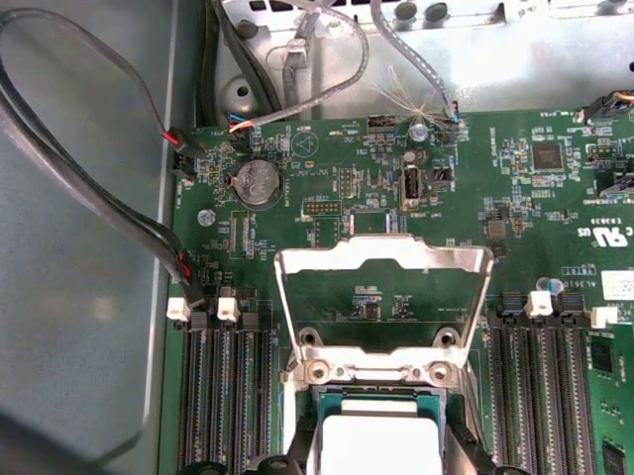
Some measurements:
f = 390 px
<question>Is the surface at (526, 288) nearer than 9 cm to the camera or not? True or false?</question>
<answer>False</answer>
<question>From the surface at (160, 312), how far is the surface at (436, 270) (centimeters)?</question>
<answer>11.8 cm</answer>
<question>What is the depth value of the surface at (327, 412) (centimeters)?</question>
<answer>15.1 cm</answer>
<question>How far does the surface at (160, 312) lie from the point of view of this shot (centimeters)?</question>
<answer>16.8 cm</answer>
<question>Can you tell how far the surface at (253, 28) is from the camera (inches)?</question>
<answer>8.1 in</answer>
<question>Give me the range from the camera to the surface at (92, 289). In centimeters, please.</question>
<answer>13.0 cm</answer>
